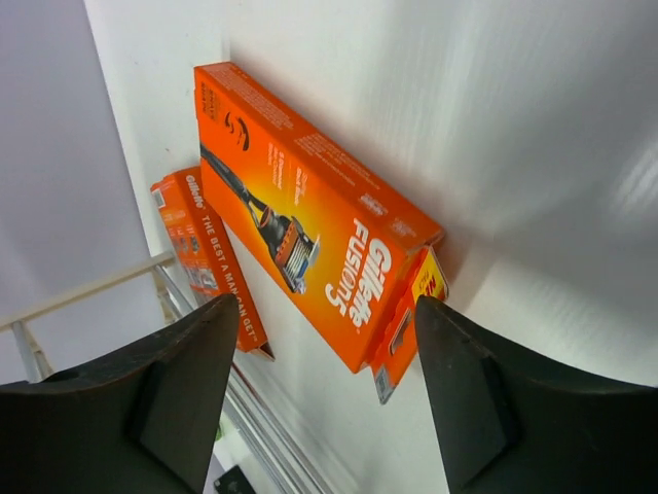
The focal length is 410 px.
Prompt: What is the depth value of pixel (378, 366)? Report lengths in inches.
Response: 8.4 inches.

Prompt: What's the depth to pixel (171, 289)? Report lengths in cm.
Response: 51.0 centimetres.

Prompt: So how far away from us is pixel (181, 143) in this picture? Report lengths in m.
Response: 0.366 metres.

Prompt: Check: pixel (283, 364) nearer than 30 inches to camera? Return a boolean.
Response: True

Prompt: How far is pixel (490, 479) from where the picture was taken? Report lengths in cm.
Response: 8.2 centimetres.

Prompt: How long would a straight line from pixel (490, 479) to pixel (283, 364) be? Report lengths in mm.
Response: 308 millimetres.

